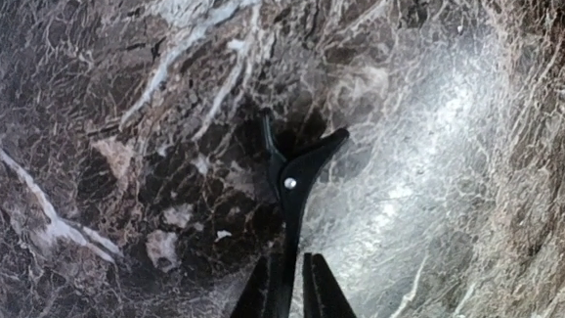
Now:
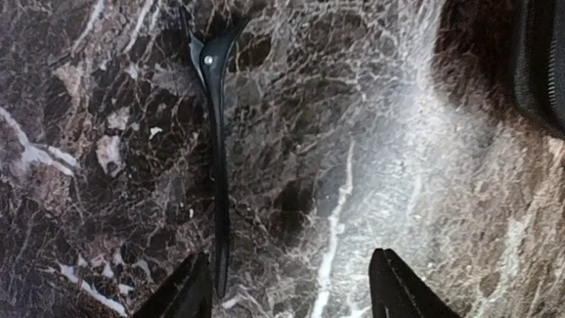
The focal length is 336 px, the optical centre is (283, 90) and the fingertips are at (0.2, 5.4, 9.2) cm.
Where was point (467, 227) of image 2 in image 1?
out of view
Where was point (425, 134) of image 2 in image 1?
[489, 247]
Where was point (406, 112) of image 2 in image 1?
[479, 227]
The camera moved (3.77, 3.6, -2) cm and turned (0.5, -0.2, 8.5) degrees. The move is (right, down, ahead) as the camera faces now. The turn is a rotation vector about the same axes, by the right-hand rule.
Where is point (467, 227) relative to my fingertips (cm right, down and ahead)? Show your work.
Match in image 1: out of view, so can't triangulate
Depth ~ 13.7 cm
Right of the camera ~ 8.9 cm
Down from the camera ~ 6.6 cm
From the fingertips = (right, down, depth) - fingertips = (8.9, 6.6, 13.7) - (0.2, 5.4, 9.2) = (8.7, 1.2, 4.5) cm
Between the fingers? no
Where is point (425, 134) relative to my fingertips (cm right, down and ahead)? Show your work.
Match in image 1: (489, 247)
Lens distortion: too large to triangulate
Depth ~ 13.5 cm
Right of the camera ~ 6.1 cm
Down from the camera ~ 1.9 cm
From the fingertips = (right, down, depth) - fingertips = (6.1, 1.9, 13.5) - (0.2, 5.4, 9.2) = (5.9, -3.5, 4.3) cm
Between the fingers? no
